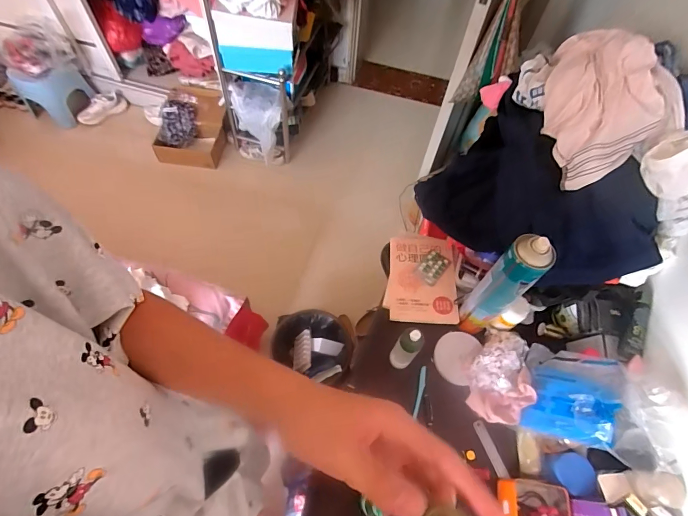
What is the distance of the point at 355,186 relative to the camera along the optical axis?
2.243m

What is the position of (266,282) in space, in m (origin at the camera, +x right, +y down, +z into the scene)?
(-0.555, 0.175, 2.682)

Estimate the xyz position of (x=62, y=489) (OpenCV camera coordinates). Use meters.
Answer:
(-0.165, 0.135, 0.220)

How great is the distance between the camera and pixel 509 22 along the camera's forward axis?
112.6 cm

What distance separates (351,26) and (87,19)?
1304 millimetres

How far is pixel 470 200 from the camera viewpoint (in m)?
0.764

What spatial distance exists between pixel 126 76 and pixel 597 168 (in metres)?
2.385

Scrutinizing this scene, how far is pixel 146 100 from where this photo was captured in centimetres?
206.3

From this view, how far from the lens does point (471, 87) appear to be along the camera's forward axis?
128.8 centimetres

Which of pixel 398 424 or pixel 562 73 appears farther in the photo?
pixel 562 73

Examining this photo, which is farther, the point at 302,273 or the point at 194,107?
the point at 302,273

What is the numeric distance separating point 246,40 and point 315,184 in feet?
2.976

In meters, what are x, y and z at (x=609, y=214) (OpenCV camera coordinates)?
(0.431, -0.071, 0.610)

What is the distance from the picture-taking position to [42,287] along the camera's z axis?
24.5 centimetres

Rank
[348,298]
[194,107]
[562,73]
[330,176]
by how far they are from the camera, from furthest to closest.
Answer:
[348,298] → [330,176] → [194,107] → [562,73]

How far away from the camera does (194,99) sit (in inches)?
77.66

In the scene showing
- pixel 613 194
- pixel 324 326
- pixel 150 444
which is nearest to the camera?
pixel 150 444

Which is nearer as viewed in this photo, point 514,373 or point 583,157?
point 583,157

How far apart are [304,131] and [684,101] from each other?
6.496 feet

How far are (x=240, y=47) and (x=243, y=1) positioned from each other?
172 mm

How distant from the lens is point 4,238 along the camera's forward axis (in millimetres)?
214

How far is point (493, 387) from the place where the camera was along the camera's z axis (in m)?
0.715

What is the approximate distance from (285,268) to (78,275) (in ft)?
7.762
